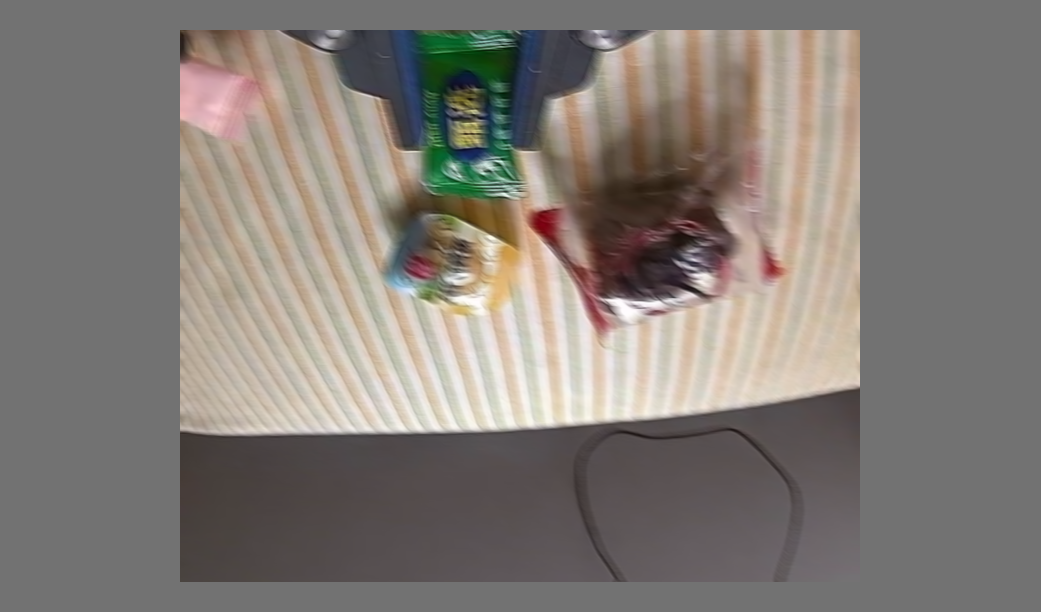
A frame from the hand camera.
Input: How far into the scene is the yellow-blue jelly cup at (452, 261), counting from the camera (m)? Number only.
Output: 0.164
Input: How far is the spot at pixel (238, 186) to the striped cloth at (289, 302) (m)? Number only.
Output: 0.057
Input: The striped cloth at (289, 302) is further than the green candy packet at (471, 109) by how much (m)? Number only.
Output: 0.084
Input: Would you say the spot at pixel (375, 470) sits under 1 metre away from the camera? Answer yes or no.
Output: Yes
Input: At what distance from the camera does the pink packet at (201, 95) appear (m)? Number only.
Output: 0.119
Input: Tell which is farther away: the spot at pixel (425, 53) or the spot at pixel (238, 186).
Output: spot at pixel (238, 186)
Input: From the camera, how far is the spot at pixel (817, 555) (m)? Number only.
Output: 0.414
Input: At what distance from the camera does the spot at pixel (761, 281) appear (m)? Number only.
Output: 0.159
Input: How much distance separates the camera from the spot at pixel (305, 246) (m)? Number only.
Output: 0.182
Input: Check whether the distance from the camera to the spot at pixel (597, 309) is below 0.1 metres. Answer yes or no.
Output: No
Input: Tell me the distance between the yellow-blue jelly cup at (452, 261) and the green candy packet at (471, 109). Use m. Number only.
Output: 0.057
